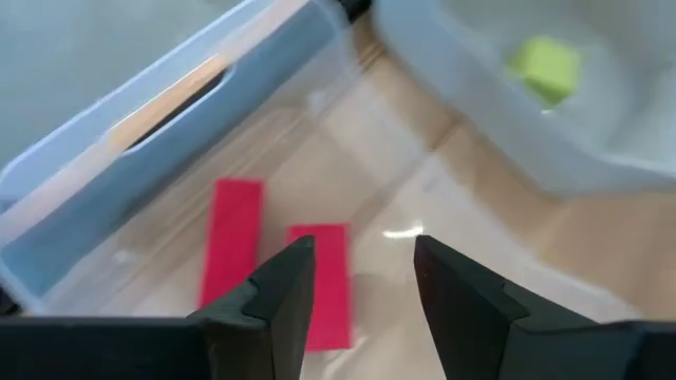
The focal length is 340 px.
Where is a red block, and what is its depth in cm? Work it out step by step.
Position in the image: (332, 318)
Edges: (317, 225), (321, 350)
Span in the image = √((321 − 317)² + (350 − 225)²) = 125 px
True span ≈ 6.1 cm
Distance = focal length × true span ÷ span in the image = 340 × 6.1 ÷ 125 = 16.6 cm
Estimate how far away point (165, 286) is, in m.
0.178
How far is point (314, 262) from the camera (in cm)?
9.1
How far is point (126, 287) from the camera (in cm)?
17.5
